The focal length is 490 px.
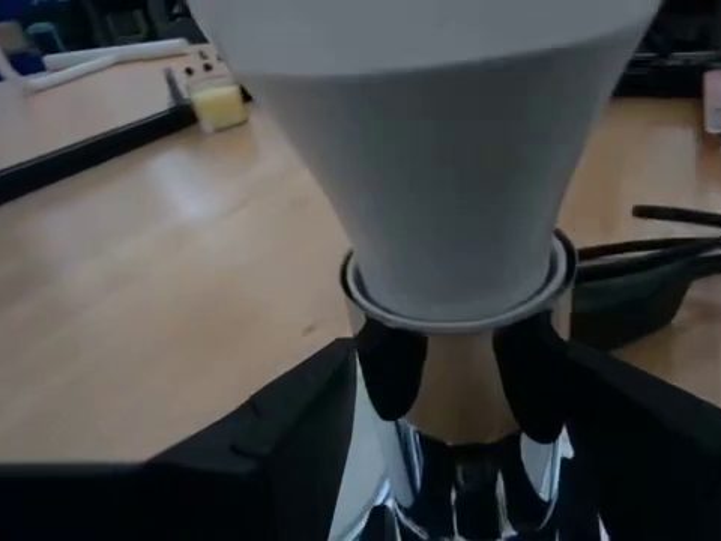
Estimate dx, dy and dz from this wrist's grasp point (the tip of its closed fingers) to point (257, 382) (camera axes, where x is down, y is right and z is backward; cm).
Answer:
(2.0, -5.8, -7.2)

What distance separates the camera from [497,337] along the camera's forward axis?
0.073m

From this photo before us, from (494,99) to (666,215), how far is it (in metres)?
0.195

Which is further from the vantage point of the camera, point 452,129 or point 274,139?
point 274,139

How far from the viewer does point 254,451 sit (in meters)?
0.062

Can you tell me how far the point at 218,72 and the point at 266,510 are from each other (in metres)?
0.803

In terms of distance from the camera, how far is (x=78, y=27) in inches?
112.87

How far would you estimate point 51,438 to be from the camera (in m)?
0.175

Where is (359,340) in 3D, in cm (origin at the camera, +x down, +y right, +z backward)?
(1.2, 0.0, -8.7)

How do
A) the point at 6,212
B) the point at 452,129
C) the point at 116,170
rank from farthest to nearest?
the point at 116,170 → the point at 6,212 → the point at 452,129

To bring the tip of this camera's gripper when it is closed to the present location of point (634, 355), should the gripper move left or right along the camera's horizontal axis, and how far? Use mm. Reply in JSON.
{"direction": "right", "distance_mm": 73}

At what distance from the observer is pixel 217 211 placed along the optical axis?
31.9 cm

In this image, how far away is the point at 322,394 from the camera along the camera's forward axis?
0.263 ft

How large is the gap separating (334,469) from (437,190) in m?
0.056

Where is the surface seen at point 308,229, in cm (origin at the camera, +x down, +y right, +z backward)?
(-2.3, -2.8, -27.6)

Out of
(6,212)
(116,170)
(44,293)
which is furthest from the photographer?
(116,170)

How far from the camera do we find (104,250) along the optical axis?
295mm

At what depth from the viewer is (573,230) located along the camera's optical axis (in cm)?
23.2

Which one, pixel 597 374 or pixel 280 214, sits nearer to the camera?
pixel 597 374

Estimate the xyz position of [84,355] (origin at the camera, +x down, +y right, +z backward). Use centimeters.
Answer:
(3.5, -11.2, -21.1)

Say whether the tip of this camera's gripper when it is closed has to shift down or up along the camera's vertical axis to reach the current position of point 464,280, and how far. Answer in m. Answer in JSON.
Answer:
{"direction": "up", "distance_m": 0.019}

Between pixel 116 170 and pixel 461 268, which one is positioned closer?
pixel 461 268

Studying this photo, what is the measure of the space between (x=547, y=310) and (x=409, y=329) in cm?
2.2

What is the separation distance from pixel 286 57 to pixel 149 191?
350mm

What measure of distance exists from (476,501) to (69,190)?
40.8cm

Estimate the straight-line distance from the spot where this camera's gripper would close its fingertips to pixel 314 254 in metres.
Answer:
0.152

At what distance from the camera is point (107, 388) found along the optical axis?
19.1cm
